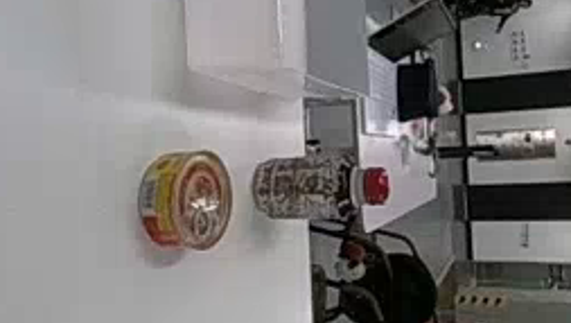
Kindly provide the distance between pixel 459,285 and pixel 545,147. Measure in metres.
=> 2.525 m.
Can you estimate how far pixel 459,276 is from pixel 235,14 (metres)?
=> 7.899 m.
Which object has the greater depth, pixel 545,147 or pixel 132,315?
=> Pixel 545,147.
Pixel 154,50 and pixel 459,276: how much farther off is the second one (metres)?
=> 7.141 m.
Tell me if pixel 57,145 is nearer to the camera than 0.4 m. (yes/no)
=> Yes.
